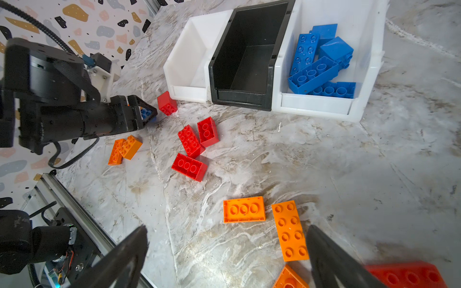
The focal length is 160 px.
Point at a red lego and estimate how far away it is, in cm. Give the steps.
Location: (186, 165)
Edges: (185, 175), (193, 159)
Size in the image = √((193 − 185)² + (175 − 159)²) = 18 px
Actual size ≈ 3.2 cm
Distance = focal length × actual size / size in the image = 160 × 3.2 / 18 = 28.4 cm
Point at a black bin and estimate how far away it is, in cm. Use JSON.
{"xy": [242, 63], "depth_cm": 37.1}
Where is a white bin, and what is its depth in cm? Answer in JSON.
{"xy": [359, 16], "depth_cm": 25.8}
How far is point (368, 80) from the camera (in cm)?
19.3
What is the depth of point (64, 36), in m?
0.51
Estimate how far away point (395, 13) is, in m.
0.28
